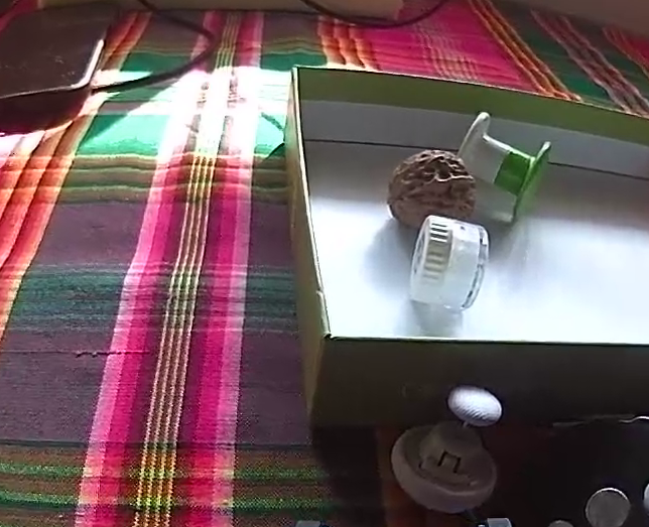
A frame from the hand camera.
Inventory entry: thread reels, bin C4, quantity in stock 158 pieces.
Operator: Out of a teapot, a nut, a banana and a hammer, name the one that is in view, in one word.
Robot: Nut
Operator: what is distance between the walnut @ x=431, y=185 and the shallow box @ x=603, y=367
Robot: ~3.4 inches.
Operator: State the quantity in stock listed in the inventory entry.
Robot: The quantity in stock is 158 pieces.
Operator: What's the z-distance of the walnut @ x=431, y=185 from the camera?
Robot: ~8.2 inches.
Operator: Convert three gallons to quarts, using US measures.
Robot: Three US gallons equal 12 quarts.
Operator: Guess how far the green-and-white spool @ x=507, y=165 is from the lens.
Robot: ~9.0 inches.
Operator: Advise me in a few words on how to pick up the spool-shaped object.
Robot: Grip it gently around its narrow middle.
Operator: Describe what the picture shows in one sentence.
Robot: A shallow open box with a white interior sits on a colourful striped cloth and holds a walnut, a small white ridged container and a green-and-white spool.
